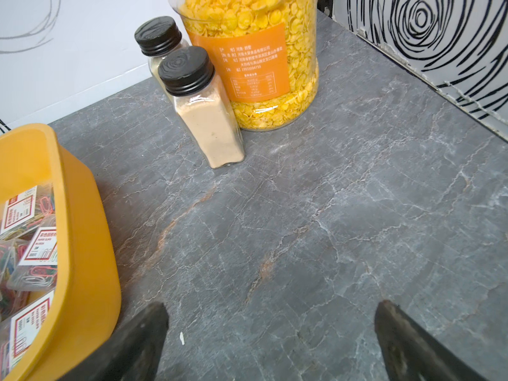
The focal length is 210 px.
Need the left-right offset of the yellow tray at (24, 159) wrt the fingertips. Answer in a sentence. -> Seen from the wrist camera, the yellow tray at (24, 159) is offset from the fingertips by 27.9 centimeters left.
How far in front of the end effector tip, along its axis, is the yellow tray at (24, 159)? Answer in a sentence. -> Ignoring sideways offset, the yellow tray at (24, 159) is ahead of the fingertips along the approach axis by 16.3 centimeters.
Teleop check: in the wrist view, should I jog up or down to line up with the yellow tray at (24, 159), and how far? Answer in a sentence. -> The gripper's vertical error to the yellow tray at (24, 159), expressed in its own frame, is 1.0 centimeters up.
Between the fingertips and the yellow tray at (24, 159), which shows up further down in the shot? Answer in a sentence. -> The fingertips are further down in the shot.
